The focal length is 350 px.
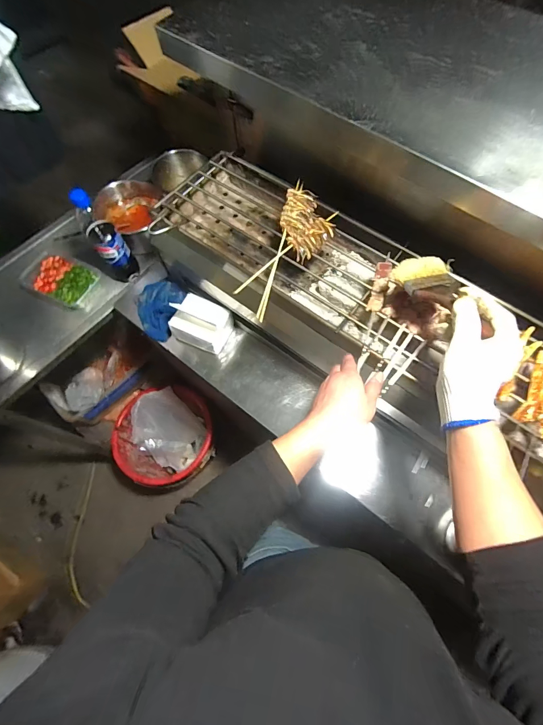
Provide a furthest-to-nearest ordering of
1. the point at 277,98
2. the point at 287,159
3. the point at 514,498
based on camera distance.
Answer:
the point at 287,159, the point at 277,98, the point at 514,498

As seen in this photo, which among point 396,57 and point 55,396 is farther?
point 55,396

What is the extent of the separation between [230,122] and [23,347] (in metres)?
0.676

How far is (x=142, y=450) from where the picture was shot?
1319 mm

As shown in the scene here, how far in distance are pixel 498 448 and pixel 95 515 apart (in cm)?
158.7

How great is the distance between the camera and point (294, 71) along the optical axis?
19.75 inches

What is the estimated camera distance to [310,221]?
0.619 metres

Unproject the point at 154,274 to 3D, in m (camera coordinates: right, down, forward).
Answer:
(-0.296, -0.227, 0.921)

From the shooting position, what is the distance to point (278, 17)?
1.828ft

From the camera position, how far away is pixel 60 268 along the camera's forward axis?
0.901 meters

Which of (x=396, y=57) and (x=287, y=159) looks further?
(x=287, y=159)

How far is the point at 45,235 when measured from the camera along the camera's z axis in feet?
3.016

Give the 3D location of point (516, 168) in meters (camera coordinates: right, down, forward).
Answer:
(0.302, -0.238, 0.408)

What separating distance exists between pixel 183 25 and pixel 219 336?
51.8 cm

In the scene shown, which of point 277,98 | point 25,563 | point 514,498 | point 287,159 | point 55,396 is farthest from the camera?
point 25,563

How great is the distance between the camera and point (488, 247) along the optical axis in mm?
601

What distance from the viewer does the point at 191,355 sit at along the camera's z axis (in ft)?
2.573

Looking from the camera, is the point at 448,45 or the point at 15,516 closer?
the point at 448,45

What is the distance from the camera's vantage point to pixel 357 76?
0.491 m

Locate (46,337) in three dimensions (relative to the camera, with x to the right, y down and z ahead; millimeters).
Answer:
(-530, -59, 870)

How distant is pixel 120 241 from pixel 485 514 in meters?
0.832

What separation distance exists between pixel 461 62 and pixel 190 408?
123.3cm

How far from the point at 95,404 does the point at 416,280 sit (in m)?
1.054
